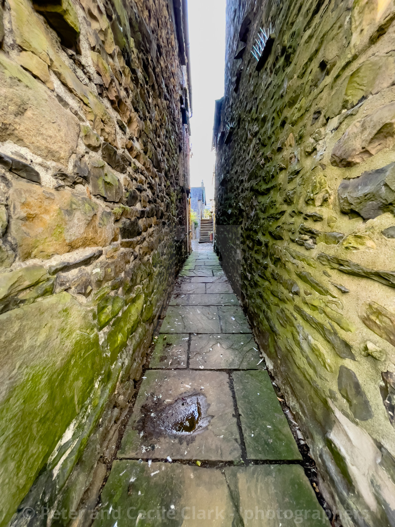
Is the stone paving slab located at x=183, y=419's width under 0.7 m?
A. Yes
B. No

A

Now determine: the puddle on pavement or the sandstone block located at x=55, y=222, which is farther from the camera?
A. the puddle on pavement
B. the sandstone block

A

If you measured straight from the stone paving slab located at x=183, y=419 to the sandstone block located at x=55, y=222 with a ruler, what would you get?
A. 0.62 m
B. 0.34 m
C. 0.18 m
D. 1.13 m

D

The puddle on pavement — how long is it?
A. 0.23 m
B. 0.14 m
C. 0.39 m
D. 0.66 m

C

